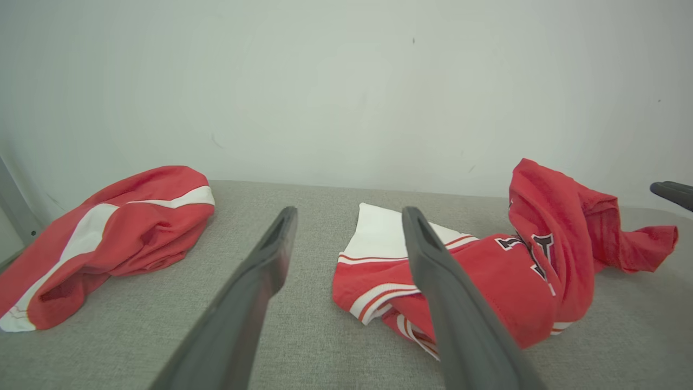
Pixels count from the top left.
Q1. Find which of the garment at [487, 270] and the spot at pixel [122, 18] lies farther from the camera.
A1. The spot at pixel [122, 18]

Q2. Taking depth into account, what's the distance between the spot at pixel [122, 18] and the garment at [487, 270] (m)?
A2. Approx. 0.660 metres

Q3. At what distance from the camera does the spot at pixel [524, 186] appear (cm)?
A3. Approx. 25.5 centimetres

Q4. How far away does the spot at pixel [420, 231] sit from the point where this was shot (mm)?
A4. Approx. 90 millimetres

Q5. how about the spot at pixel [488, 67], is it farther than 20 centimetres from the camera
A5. Yes

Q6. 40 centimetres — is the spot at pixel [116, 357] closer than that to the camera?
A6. Yes

